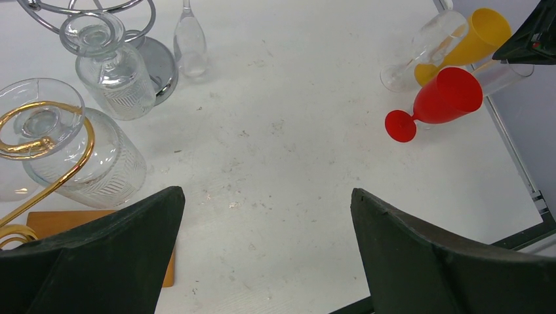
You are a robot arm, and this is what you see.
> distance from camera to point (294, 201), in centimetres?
52.5
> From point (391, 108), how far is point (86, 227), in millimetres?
631
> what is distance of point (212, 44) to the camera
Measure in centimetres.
58.0
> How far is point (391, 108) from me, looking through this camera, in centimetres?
62.1
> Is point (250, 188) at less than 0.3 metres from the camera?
nope
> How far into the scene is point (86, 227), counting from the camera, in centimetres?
9.1
